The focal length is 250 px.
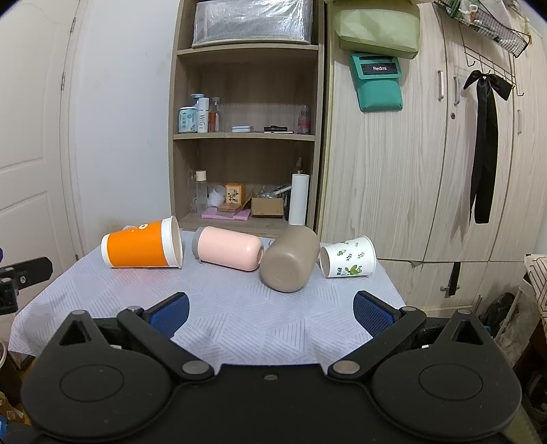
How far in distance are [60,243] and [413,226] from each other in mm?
1748

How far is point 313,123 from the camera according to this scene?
785 mm

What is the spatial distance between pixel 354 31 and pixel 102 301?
2.611ft

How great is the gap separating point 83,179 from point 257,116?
1092 millimetres

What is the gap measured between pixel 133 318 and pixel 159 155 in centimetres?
124.2

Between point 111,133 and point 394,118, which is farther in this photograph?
point 111,133

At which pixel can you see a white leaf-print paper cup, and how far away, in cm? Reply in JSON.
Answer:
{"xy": [348, 262], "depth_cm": 39.8}

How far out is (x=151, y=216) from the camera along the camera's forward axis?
4.110ft

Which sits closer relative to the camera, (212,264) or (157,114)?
(212,264)

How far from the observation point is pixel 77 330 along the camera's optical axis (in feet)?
0.218

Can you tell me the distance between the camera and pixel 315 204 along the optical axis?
32.29 inches

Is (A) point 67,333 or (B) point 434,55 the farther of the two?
(B) point 434,55

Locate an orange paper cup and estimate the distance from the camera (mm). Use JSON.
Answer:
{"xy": [142, 245], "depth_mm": 374}

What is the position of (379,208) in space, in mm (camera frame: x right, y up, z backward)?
(335, 86, -730)

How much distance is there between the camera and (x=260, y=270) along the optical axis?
1.227ft

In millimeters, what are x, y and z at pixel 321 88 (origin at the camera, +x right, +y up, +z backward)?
(157, 449, -668)

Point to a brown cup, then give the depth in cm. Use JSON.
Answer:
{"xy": [289, 259], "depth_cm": 34.9}

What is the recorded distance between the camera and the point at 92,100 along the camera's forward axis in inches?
39.83

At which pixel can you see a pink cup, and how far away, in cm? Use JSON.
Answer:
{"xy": [228, 248], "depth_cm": 41.2}

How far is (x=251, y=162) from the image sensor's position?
3.423 feet

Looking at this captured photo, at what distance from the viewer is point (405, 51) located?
456mm
